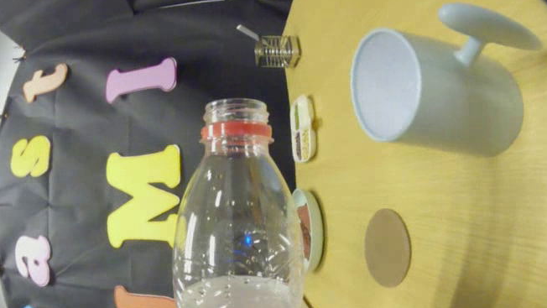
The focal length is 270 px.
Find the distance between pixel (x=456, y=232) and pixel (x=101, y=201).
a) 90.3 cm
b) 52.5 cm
a

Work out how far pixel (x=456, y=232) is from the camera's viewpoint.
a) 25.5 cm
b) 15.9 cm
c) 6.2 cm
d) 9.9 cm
b

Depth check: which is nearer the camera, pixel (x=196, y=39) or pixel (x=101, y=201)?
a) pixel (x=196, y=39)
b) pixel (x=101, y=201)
b

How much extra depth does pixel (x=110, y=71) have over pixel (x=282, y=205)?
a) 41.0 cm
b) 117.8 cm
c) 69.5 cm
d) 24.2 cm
c

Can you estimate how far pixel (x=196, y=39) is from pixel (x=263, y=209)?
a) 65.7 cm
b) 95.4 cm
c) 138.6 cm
b

